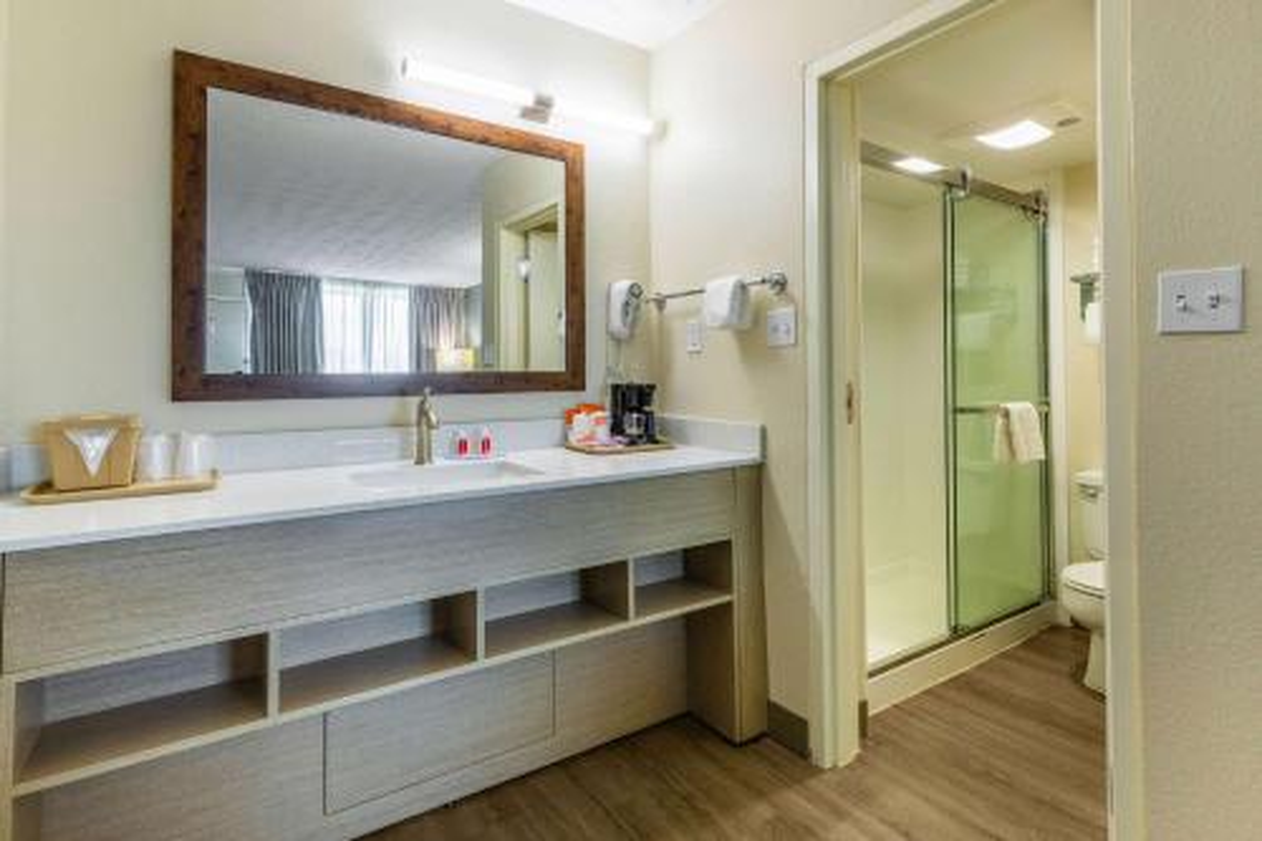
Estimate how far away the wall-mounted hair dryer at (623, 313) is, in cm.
228.9
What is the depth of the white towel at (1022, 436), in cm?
259.2
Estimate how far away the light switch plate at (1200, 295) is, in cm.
107.8
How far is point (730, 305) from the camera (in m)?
1.953
